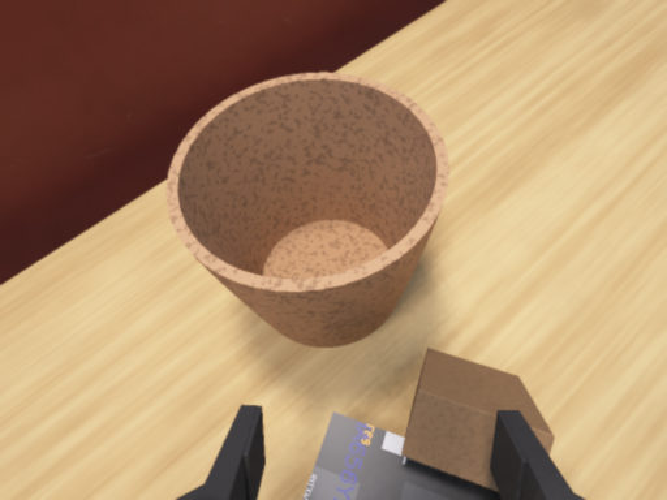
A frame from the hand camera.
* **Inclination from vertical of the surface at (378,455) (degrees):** 90 deg
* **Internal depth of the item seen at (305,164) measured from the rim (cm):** 10.0 centimetres
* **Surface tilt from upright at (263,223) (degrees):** 9 deg
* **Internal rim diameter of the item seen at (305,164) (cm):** 10.9 centimetres
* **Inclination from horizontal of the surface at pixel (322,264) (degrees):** 0 deg
